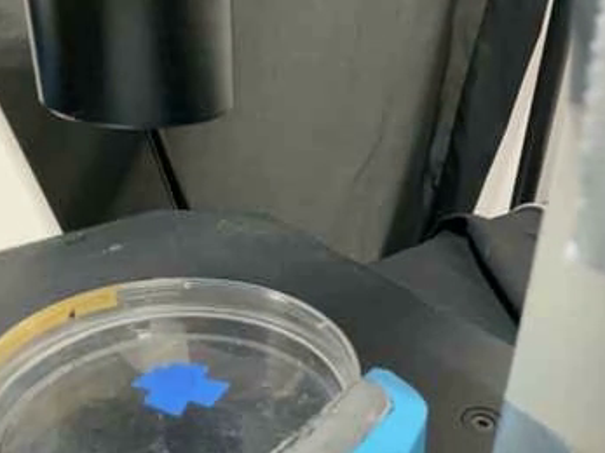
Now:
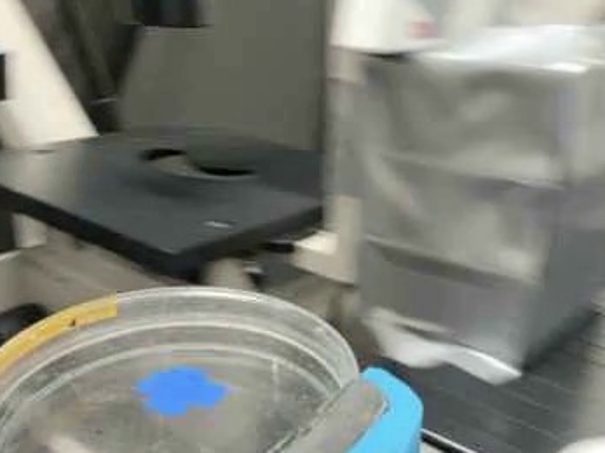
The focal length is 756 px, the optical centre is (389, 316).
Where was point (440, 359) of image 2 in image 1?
out of view
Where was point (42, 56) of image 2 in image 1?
out of view
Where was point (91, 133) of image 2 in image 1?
[46, 225]
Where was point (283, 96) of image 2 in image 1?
[371, 63]
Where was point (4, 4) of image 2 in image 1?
out of view
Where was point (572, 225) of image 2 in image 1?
out of view
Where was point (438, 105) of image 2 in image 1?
out of view
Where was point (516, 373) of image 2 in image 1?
out of view
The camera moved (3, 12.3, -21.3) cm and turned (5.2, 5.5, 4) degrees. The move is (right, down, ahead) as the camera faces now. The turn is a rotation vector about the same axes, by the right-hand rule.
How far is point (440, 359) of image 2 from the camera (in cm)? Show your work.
In image 1: out of view, so can't triangulate
Estimated depth ≈ 31.7 cm
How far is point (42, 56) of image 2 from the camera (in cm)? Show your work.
In image 1: out of view, so can't triangulate
Estimated depth ≈ 50.4 cm
